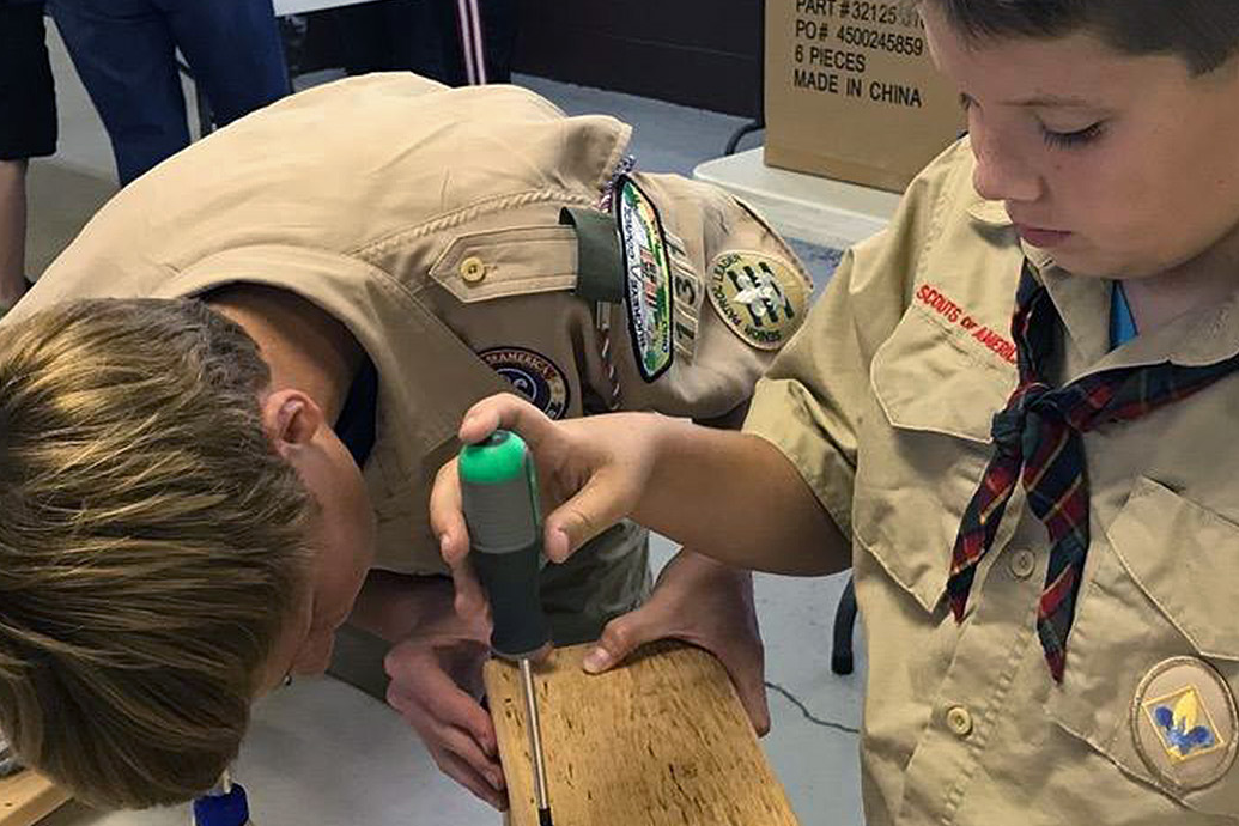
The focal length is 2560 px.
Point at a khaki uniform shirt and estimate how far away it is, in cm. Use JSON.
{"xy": [455, 267], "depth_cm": 152.4}
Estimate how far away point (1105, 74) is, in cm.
112.5
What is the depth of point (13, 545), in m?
1.233
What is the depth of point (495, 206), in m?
1.543
